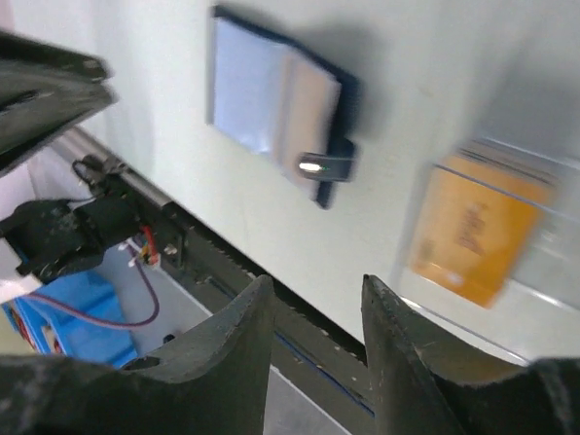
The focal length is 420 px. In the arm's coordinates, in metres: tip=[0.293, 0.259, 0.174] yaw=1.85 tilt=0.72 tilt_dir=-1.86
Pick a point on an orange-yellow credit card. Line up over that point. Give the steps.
Orange-yellow credit card: at (477, 223)
Spot straight below the gripper: (447, 177)
Gap right in the image ≈ 0.021 m
Gap up in the image ≈ -0.023 m
Image right, in the arm's axes = (cos(yaw), sin(yaw)) = (cos(1.85), sin(1.85)) = (-0.276, 0.961)
Image up, in the arm's axes = (-sin(yaw), cos(yaw)) = (-0.961, -0.276)
Move = gap right × image right + gap up × image up = 0.021 × (-0.276, 0.961) + (-0.023) × (-0.961, -0.276) = (0.016, 0.027) m
New position = tip + move = (0.293, 0.259) + (0.016, 0.027) = (0.309, 0.286) m
Distance to move = √(0.016² + 0.027²) = 0.031 m
Lined up before the move (within 0.02 m)? 0.031 ≥ 0.02, so no
